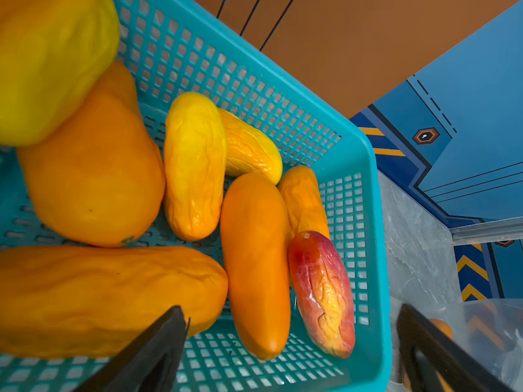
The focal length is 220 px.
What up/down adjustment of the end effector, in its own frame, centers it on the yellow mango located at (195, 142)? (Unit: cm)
up by 4.4
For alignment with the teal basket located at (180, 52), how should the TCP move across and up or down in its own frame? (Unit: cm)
left by 10.2 / up by 10.4
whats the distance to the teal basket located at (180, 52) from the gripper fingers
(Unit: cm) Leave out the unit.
22.3
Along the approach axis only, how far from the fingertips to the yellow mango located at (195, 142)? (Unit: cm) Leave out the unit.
10.5
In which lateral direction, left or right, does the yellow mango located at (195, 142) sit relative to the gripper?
left
